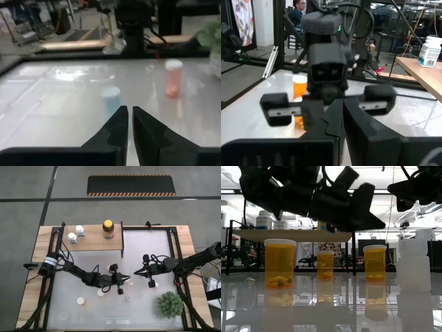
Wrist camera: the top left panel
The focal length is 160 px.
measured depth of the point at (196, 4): 0.663 m
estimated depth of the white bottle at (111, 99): 0.219 m
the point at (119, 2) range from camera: 0.366 m
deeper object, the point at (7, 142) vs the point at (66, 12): The point at (66, 12)
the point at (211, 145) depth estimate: 0.197 m
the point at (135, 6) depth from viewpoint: 0.370 m
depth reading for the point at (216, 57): 0.272 m
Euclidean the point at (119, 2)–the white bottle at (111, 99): 0.250 m
